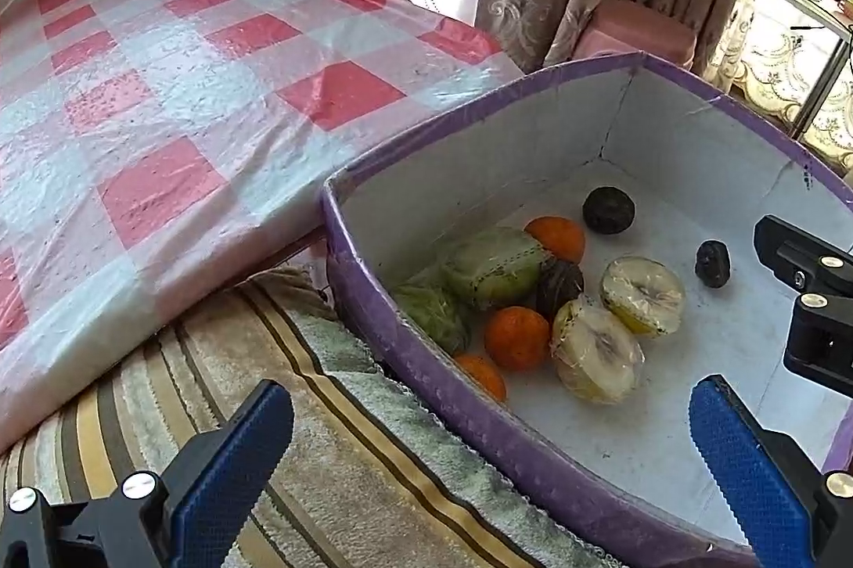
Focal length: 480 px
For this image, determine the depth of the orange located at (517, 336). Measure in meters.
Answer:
0.267 meters
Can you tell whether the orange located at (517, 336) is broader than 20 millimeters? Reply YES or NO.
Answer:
YES
